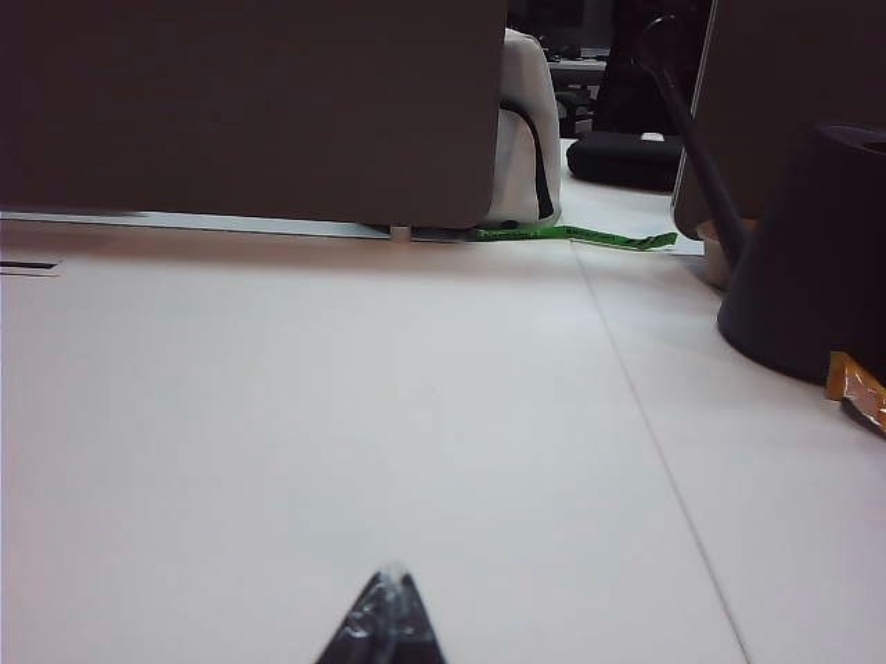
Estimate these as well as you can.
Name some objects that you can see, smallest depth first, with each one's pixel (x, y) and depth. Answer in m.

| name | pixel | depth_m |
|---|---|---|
| orange snack wrapper | [849, 383] | 0.442 |
| black conical container | [809, 284] | 0.463 |
| white backpack | [528, 155] | 0.732 |
| green lanyard | [529, 231] | 0.752 |
| black pouch | [622, 159] | 0.992 |

